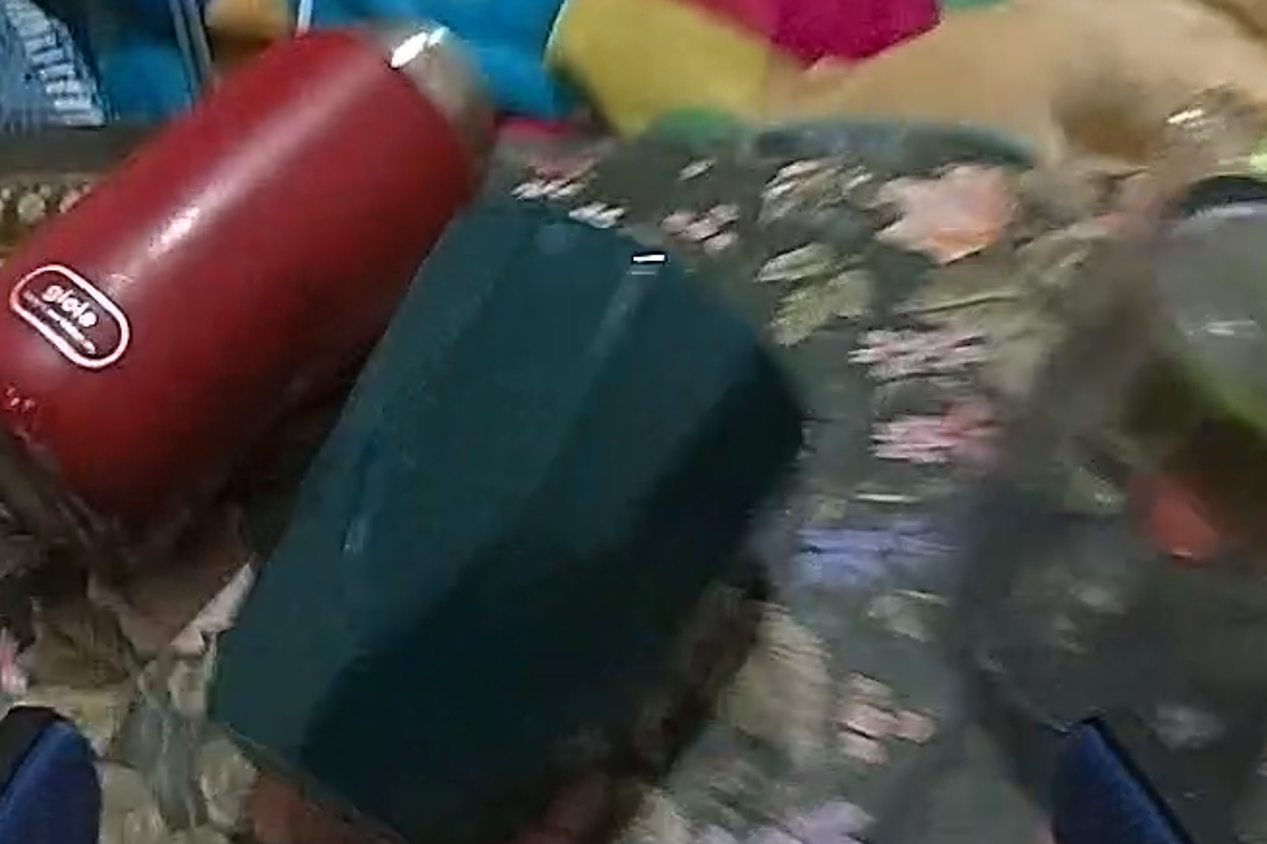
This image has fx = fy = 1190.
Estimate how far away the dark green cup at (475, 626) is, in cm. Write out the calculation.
True size ≈ 8.7 cm
Edges: (360, 828), (683, 265)
Size in pixels = sqrt((683 - 360)^2 + (828 - 265)^2) = 649 px
Depth = focal length * true size / size in pixels = 1190 * 8.7 / 649 = 16.0 cm
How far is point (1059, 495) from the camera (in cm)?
17.4
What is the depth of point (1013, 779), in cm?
18.8
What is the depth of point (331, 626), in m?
0.15
